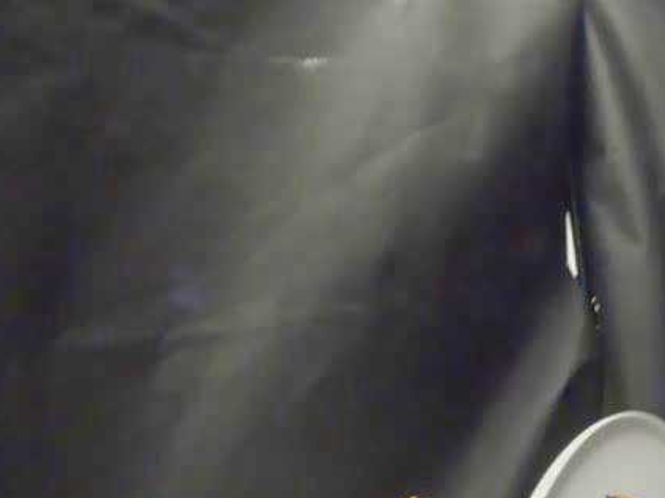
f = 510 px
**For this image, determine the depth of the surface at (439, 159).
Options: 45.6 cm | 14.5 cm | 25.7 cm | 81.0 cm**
45.6 cm

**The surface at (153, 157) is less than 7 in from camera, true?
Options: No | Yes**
No

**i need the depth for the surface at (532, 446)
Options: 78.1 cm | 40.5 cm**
40.5 cm

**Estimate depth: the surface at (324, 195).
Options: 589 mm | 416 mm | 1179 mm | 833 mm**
416 mm

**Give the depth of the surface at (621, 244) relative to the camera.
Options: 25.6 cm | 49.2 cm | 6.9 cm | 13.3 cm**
49.2 cm

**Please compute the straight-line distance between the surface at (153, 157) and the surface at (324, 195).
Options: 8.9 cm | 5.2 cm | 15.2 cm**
15.2 cm

